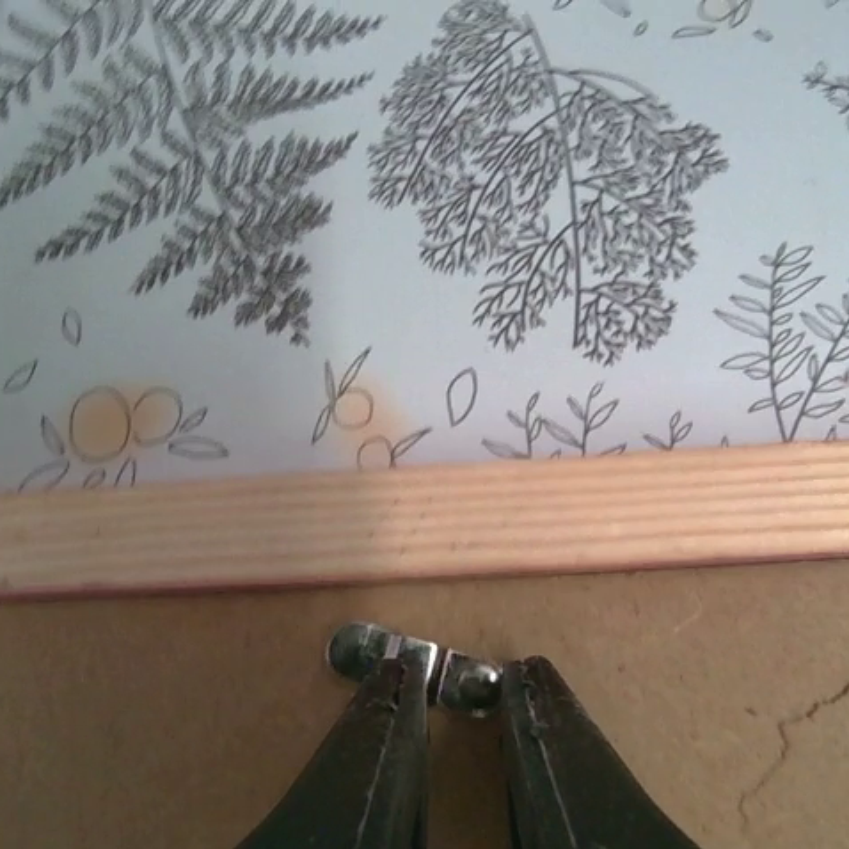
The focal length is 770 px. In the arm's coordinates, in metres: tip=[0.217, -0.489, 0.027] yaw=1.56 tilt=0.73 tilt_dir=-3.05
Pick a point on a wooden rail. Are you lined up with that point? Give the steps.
Wooden rail: at (581, 507)
Where the gripper would land if lowered straight down: (466, 699)
Offset right in the image ~ 0.017 m
Offset up in the image ~ 0.024 m
Image right, in the arm's axes = (cos(yaw), sin(yaw)) = (cos(1.56), sin(1.56)) = (0.011, 1.000)
Image up, in the arm's axes = (-sin(yaw), cos(yaw)) = (-1.000, 0.011)
Move = offset right * image right + offset up * image up = 0.017 * (0.011, 1.000) + 0.024 * (-1.000, 0.011) = (-0.024, 0.017) m
New position = tip + move = (0.217, -0.489) + (-0.024, 0.017) = (0.193, -0.472) m
Length of the move = sqrt((-0.024)**2 + 0.017**2) = 0.029 m
Lined up (within 0.02 m)? 0.029 >= 0.02, so no
